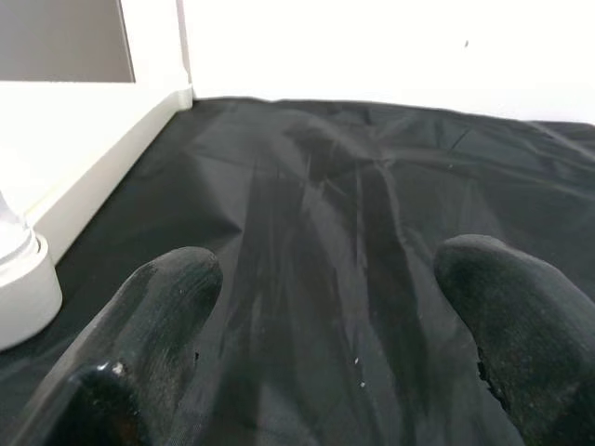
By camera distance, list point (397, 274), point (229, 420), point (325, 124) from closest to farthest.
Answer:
point (229, 420)
point (397, 274)
point (325, 124)

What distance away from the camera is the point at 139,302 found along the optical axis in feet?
0.223

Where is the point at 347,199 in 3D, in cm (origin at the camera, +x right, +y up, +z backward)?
(3.9, 1.5, -29.6)

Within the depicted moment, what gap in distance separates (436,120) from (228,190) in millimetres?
314

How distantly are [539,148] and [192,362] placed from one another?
1.490ft

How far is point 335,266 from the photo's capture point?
0.762 feet

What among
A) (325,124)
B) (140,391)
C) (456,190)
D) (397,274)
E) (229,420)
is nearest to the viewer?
(140,391)

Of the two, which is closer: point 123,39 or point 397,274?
point 397,274

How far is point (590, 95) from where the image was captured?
534 millimetres

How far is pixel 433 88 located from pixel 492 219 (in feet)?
1.129

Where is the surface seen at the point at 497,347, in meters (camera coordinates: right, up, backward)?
(0.041, -0.027, -0.077)

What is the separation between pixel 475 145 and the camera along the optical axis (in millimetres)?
418

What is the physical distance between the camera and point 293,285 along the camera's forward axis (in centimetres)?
21.7

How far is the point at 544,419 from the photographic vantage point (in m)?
0.065

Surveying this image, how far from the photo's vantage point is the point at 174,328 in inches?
2.79

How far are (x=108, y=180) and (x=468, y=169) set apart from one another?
31.6 cm

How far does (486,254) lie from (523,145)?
40.8 cm

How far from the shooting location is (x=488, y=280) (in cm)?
8.1

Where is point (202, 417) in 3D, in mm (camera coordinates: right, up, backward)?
(-37, -77, -144)

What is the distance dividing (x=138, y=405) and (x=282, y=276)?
0.538 feet

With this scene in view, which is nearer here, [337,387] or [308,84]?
[337,387]

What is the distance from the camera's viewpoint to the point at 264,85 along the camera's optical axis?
0.577m

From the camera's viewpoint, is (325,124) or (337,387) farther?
(325,124)
